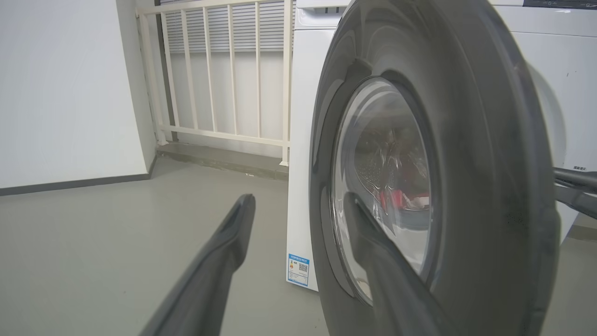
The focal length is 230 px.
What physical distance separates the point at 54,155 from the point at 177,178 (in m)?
0.699

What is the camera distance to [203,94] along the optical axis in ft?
5.420

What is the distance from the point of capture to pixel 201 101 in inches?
66.17

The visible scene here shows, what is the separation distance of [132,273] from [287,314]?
0.557 m

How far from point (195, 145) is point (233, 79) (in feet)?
2.529

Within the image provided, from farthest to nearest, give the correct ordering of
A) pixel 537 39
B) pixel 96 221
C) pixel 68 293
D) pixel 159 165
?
pixel 159 165 > pixel 96 221 > pixel 68 293 > pixel 537 39

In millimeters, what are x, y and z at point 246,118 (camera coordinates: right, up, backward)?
(-378, 445, -1618)

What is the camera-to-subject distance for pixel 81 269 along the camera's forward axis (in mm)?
770

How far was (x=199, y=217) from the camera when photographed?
1.125 metres

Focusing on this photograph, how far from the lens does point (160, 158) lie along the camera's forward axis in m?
2.005

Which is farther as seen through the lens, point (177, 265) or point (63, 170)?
point (63, 170)

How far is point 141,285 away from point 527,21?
1141 millimetres

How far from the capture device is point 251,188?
58.14 inches

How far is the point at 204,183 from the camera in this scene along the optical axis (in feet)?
5.039

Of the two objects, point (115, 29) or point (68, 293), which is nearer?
point (68, 293)

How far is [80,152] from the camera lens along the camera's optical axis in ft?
4.391

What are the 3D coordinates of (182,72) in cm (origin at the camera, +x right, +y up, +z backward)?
(-86.0, 80.0, -163.8)

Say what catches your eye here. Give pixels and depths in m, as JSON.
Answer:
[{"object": "blue label", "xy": [298, 269], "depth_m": 0.703}, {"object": "cream railing", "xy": [232, 70], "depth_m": 1.477}]
